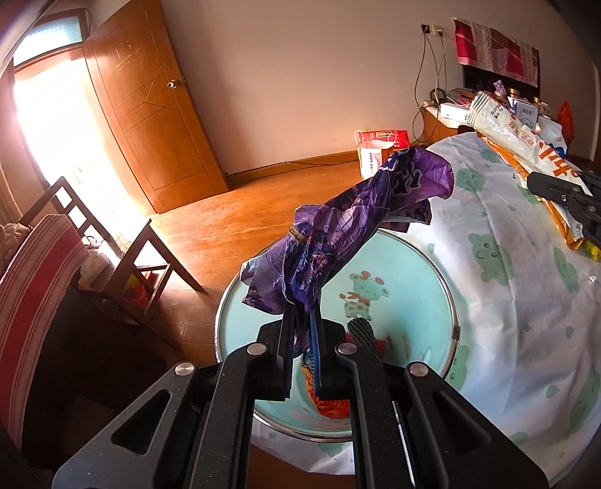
Give a pixel on the wooden chair, and its distance along the optical axis in m. (Use skip if it's out of view.)
Answer:
(124, 256), 0.67m
Give a pixel on a wooden floor, and its distance along the optical axis in m. (Use skip if it's out of view.)
Answer:
(233, 211), 1.52m
Need depth of pixel (203, 304) from the camera. I need it in m. Just the number.
Answer:
1.03
